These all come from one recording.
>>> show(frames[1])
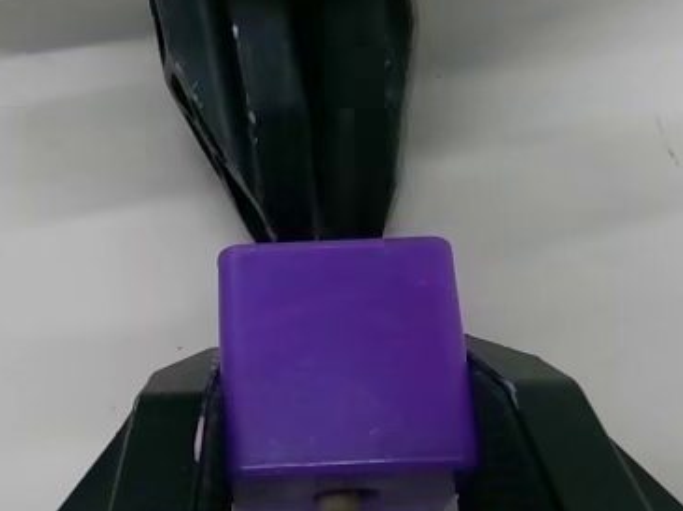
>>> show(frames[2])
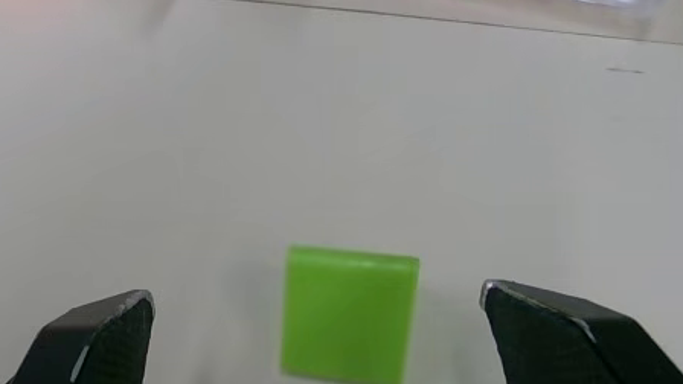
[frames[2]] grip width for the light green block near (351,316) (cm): 2.8
